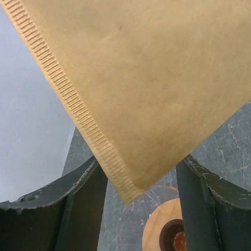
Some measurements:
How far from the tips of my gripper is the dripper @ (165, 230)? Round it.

about 24 centimeters

